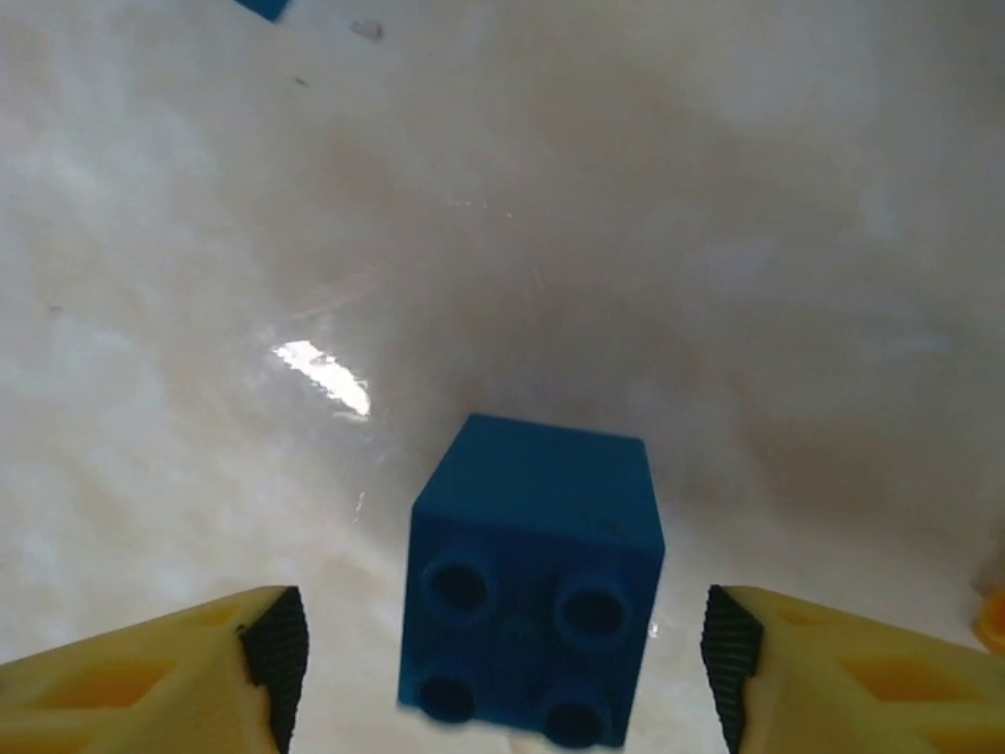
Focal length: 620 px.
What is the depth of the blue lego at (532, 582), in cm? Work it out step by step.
True span ≈ 3.0 cm
Edge pixels: (407, 562), (653, 602)
Apparent span = √((653 - 407)² + (602 - 562)²) = 249 px
Distance = focal length · true span / apparent span = 620 · 3.0 / 249 = 7.5 cm
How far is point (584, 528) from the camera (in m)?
0.07
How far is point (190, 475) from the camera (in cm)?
12.5
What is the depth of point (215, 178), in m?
0.11
